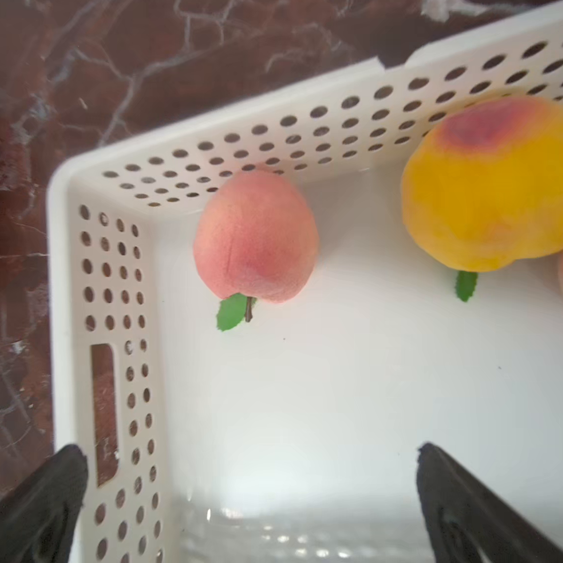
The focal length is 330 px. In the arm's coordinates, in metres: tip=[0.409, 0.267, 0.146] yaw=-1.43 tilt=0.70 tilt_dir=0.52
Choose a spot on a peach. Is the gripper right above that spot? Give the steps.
Peach: pixel (255, 238)
Where the gripper would land: (307, 390)
Gap right in the image ~ -0.015 m
Gap up in the image ~ 0.077 m
Image right, in the arm's axes = (cos(yaw), sin(yaw)) = (cos(-1.43), sin(-1.43)) = (0.140, -0.990)
Image up, in the arm's axes = (-sin(yaw), cos(yaw)) = (0.990, 0.140)
Move = gap right * image right + gap up * image up = -0.015 * (0.140, -0.990) + 0.077 * (0.990, 0.140) = (0.074, 0.026) m
Goal = tip + move = (0.409, 0.267) + (0.074, 0.026) = (0.483, 0.293) m
Distance to move = sqrt(0.074**2 + 0.026**2) = 0.078 m
Lined up (within 0.02 m)? 0.078 >= 0.02, so no
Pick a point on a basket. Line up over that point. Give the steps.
Basket: pixel (62, 278)
Where the gripper would land: (307, 390)
Gap right in the image ~ -0.115 m
Gap up in the image ~ 0.059 m
Image right, in the arm's axes = (cos(yaw), sin(yaw)) = (cos(-1.43), sin(-1.43)) = (0.140, -0.990)
Image up, in the arm's axes = (-sin(yaw), cos(yaw)) = (0.990, 0.140)
Move = gap right * image right + gap up * image up = -0.115 * (0.140, -0.990) + 0.059 * (0.990, 0.140) = (0.042, 0.122) m
Goal = tip + move = (0.409, 0.267) + (0.042, 0.122) = (0.451, 0.389) m
Distance to move = sqrt(0.042**2 + 0.122**2) = 0.129 m
Lined up before moving (within 0.02 m)? 0.129 >= 0.02, so no
